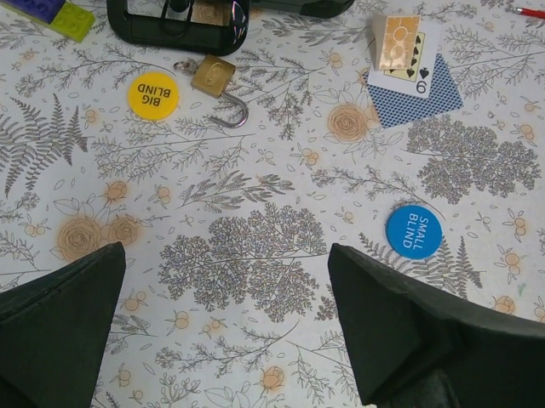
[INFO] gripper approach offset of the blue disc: 11.6 cm
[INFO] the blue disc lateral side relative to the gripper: right
